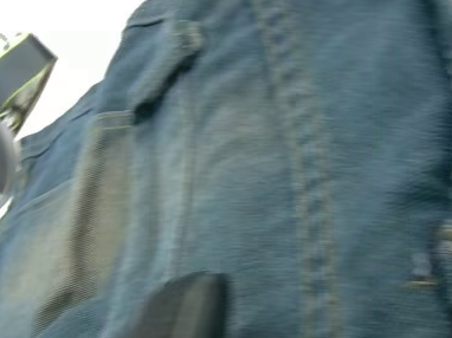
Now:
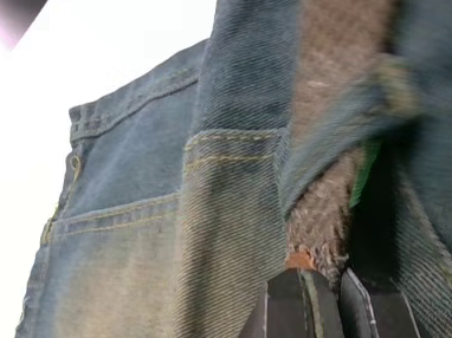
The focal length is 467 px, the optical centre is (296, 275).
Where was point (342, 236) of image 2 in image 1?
moved
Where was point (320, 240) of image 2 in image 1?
moved
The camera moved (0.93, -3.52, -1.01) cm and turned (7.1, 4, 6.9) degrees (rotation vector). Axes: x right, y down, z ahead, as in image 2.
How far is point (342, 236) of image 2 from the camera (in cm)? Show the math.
Match in image 1: it moved, so can't triangulate
Depth by eye: about 9.4 cm
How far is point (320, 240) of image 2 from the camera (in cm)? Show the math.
Match in image 1: it moved, so can't triangulate
Depth by eye: about 9.6 cm
